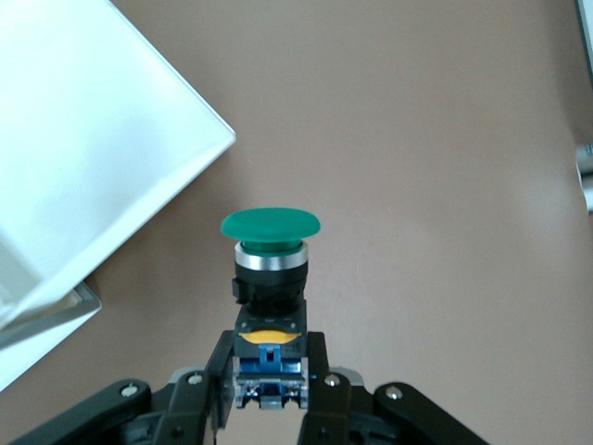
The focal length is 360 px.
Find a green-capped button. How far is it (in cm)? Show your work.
Position in the image: (271, 231)
Endpoints: (221, 231), (317, 231)
Span in the image = 317 - 221 = 96 px
True span ~ 3.8 cm
Depth = focal length * true span / span in the image = 360 * 3.8 / 96 = 14.2 cm
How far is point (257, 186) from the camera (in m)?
0.394
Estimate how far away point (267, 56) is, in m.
0.399
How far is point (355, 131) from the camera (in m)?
0.404
